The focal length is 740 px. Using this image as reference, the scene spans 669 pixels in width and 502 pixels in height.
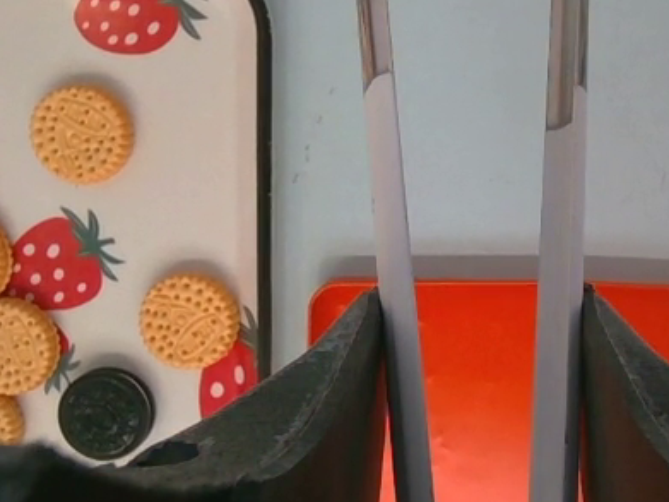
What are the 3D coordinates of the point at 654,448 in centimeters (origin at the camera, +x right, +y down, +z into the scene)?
(3.3, 2.0, 7.2)

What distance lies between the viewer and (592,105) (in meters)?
0.338

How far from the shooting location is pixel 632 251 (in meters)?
0.344

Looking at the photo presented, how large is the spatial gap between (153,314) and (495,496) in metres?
0.195

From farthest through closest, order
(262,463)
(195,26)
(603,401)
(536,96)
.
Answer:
(195,26) > (536,96) > (603,401) > (262,463)

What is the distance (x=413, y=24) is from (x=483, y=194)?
89 millimetres

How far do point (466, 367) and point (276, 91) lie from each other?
0.544 feet

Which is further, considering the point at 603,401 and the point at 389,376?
the point at 389,376

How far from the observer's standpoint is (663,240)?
1.114ft

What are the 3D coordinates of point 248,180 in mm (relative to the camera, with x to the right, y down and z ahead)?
(-41, -35, 383)

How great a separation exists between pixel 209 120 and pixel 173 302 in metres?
0.091

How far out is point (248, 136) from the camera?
37.9 cm

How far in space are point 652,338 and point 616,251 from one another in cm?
4.8

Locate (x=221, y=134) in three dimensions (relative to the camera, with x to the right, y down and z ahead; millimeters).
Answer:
(-54, -58, 382)

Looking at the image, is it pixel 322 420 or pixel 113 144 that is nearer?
pixel 322 420

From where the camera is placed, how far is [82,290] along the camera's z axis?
40.9 cm

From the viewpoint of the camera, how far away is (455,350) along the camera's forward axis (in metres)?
0.369

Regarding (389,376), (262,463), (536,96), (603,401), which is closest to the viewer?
(262,463)

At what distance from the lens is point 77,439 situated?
15.98 inches

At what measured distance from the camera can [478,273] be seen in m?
0.363

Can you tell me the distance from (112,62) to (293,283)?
14.0 cm

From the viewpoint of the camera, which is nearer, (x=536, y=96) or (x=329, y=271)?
(x=536, y=96)

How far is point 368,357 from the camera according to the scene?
0.371ft
